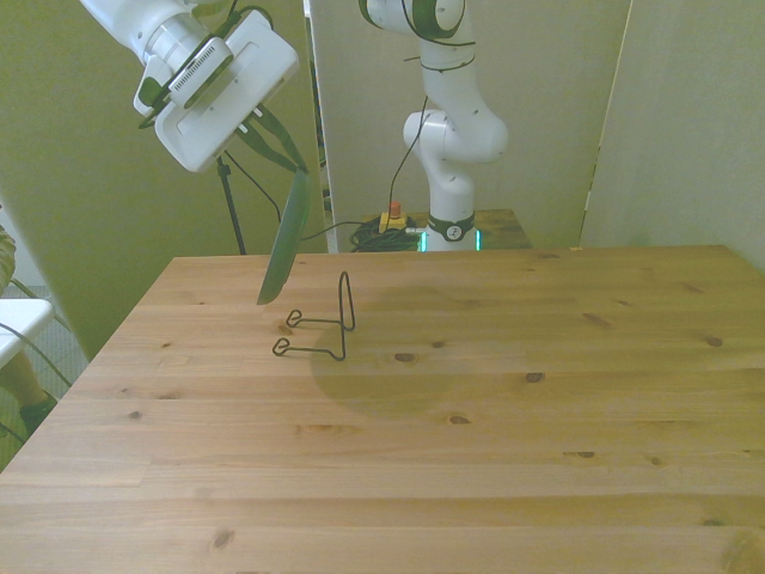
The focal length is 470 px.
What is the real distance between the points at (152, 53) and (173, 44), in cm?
2.8
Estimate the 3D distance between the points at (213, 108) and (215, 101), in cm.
0.9
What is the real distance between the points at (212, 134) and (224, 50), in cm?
9.8
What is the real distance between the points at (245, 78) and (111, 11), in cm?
15.5
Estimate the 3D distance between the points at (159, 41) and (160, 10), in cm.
3.4
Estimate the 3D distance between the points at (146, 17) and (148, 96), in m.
0.08
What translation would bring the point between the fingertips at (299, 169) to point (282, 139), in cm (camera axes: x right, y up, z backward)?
-1.8, 3.3, 1.9
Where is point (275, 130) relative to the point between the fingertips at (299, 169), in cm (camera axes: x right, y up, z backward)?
-2.6, 4.3, 2.2
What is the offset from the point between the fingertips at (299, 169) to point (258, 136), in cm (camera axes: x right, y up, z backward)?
-4.7, 3.5, 2.2
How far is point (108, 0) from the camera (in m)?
0.52
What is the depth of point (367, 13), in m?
0.86
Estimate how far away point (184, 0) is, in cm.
56.8
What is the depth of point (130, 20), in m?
0.53
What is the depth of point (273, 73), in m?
0.57
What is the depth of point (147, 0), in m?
0.52
